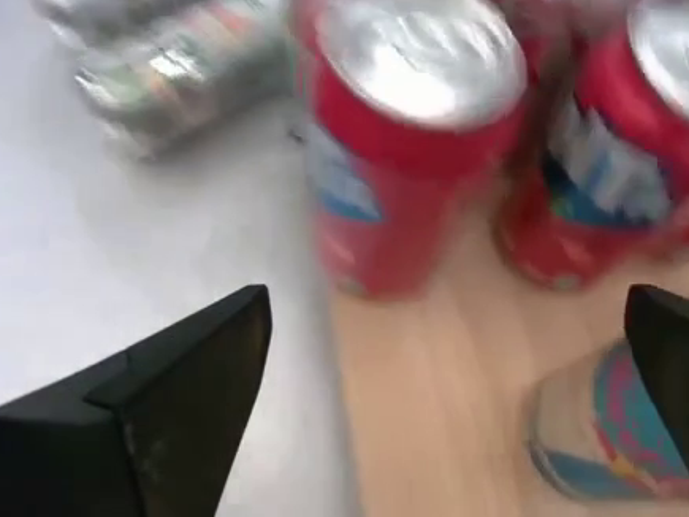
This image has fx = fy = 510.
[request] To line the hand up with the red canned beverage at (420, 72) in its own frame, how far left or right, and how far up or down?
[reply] left by 0.5cm and up by 4.8cm
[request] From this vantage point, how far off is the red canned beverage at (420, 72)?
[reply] approx. 13.2cm
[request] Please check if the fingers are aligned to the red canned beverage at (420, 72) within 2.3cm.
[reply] no
